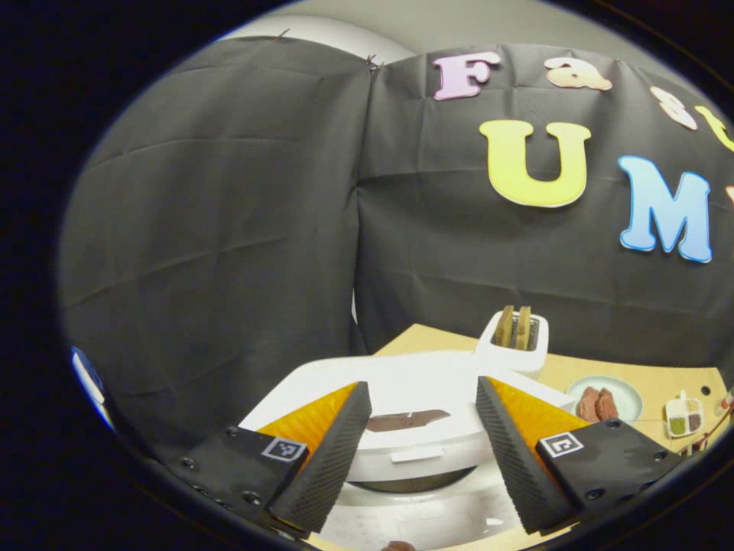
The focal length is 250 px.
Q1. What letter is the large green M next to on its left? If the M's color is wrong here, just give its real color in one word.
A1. Blue

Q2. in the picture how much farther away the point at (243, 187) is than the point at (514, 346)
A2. Around 11.2 inches.

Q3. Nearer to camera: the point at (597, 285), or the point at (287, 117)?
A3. The point at (597, 285).

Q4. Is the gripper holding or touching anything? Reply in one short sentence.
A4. The gripper's fingers are open and don't appear to be holding anything.

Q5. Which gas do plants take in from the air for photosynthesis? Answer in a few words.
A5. Carbon dioxide

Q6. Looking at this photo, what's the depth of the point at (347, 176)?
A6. Around 36.8 inches.

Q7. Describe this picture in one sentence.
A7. A fisheye view past two black and orange gripper fingers shows a light wooden table with white appliances and food on it, in front of a black cloth backdrop decorated with colorful letters.

